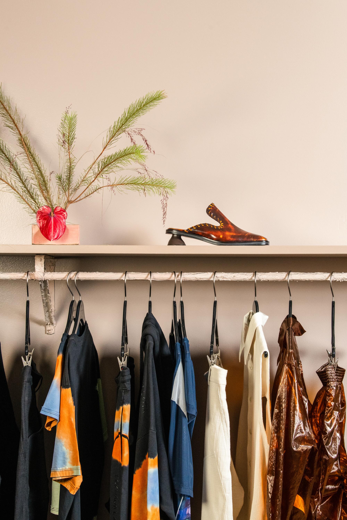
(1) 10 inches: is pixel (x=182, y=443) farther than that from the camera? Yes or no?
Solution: yes
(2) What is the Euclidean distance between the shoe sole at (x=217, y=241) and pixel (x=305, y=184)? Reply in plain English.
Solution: The shoe sole at (x=217, y=241) and pixel (x=305, y=184) sit about 15.3 inches from each other.
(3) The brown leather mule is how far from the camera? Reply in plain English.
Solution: The brown leather mule lies at roughly 38.2 inches from the camera.
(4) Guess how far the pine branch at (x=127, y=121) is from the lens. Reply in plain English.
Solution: The pine branch at (x=127, y=121) lies at roughly 40.0 inches from the camera.
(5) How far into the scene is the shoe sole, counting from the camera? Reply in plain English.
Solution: The distance between the camera and the shoe sole comes out to 38.1 inches.
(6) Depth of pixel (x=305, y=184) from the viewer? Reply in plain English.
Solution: The picture puts pixel (x=305, y=184) at a depth of 45.7 inches.
